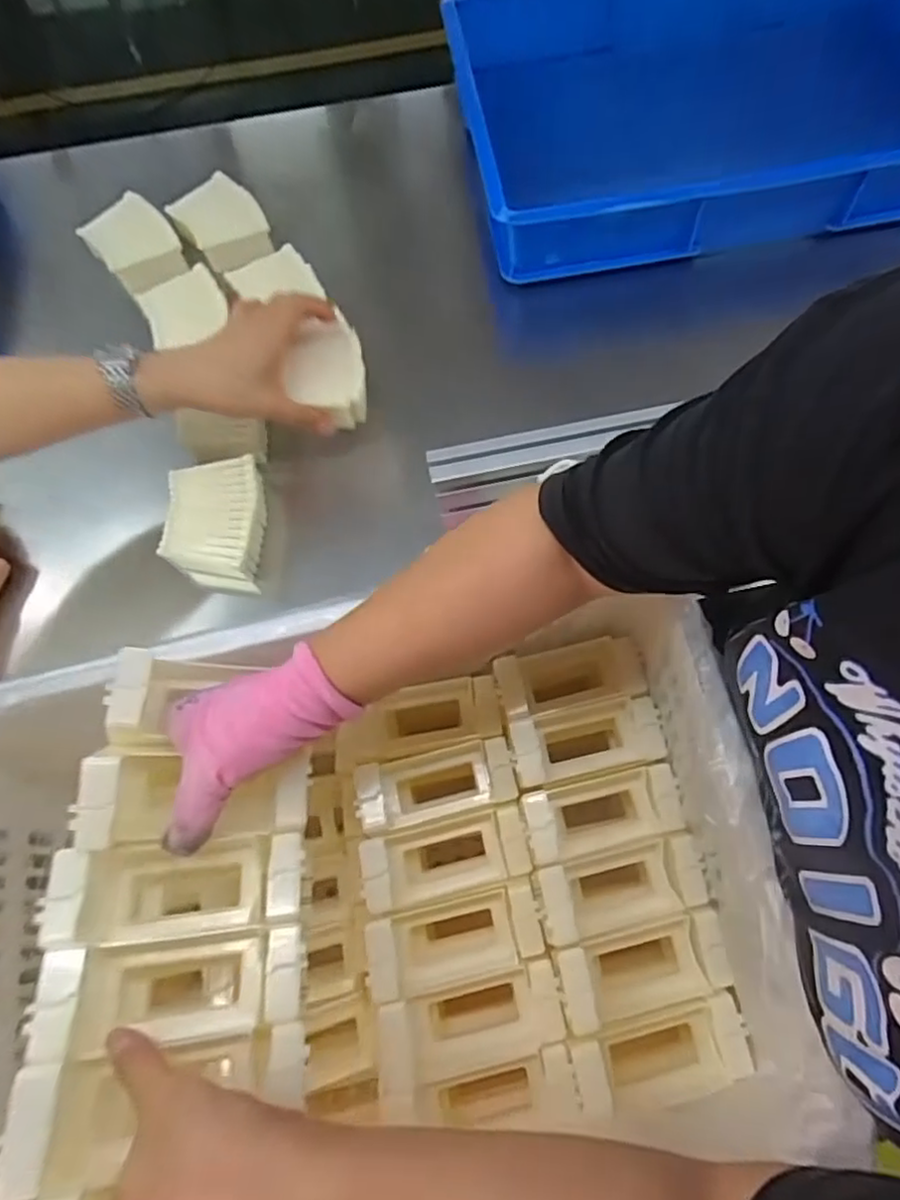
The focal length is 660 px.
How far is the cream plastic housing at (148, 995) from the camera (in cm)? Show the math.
Opposite edges: (29, 1010), (303, 981)
Actual span ≈ 15.0 cm
Span in the image = √((303 − 29)² + (1010 − 981)²) = 276 px
Depth = focal length × actual span / span in the image = 660 × 15.0 / 276 = 35.9 cm
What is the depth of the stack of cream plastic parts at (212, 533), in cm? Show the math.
Opposite edges: (227, 459), (228, 593)
Actual span ≈ 12.5 cm
Span in the image = √((228 − 227)² + (593 − 459)²) = 134 px
Depth = focal length × actual span / span in the image = 660 × 12.5 / 134 = 61.6 cm
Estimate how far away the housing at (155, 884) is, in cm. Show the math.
Opposite edges: (41, 901), (302, 884)
Actual span ≈ 15.3 cm
Span in the image = √((302 − 41)² + (901 − 884)²) = 262 px
Depth = focal length × actual span / span in the image = 660 × 15.3 / 262 = 38.5 cm
